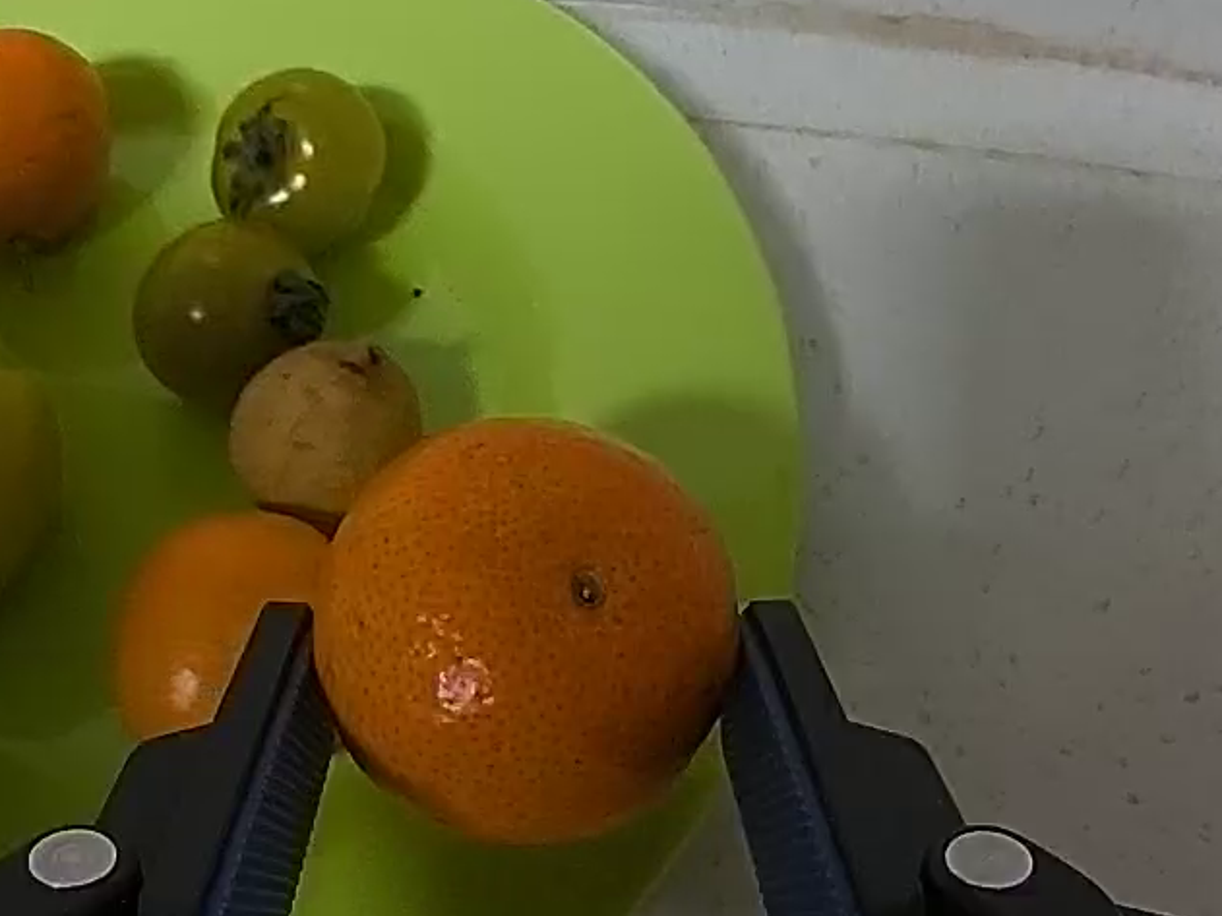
(1) Does the large orange at column 525, row 601 have a width above 0.02 m? Yes or no?
Solution: yes
(2) For the large orange at column 525, row 601 to reach the lime-green plate at column 568, row 260, which depth direction relative to the camera is needed: farther or closer?
Solution: farther
(3) Looking at the picture, is the lime-green plate at column 568, row 260 down or up from the large orange at column 525, row 601? Just say which.
Solution: up
